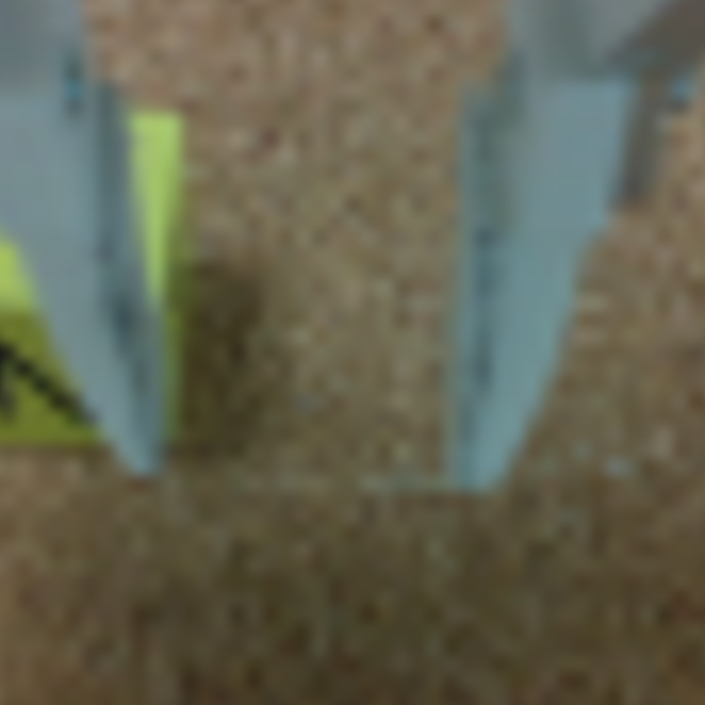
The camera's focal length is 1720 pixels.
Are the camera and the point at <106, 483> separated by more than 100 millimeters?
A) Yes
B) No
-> A) Yes
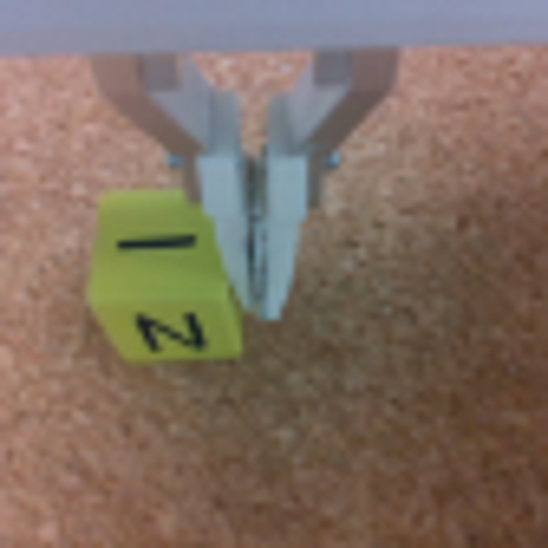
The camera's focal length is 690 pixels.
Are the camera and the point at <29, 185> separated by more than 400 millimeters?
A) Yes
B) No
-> B) No
